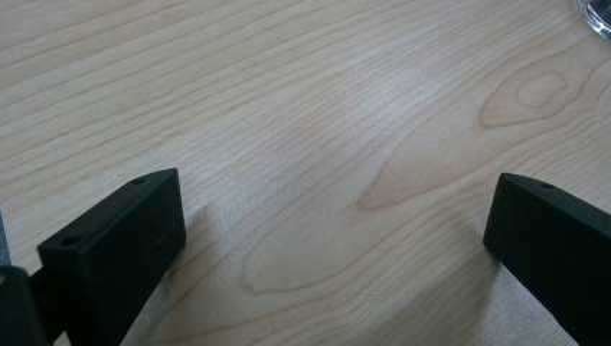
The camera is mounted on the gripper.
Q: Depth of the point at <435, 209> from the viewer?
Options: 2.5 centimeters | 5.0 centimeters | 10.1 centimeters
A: 10.1 centimeters
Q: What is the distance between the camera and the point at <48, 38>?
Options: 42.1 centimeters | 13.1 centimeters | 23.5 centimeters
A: 13.1 centimeters
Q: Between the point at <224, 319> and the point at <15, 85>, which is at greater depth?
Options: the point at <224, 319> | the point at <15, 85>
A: the point at <15, 85>
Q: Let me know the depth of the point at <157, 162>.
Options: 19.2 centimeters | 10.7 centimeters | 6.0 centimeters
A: 10.7 centimeters
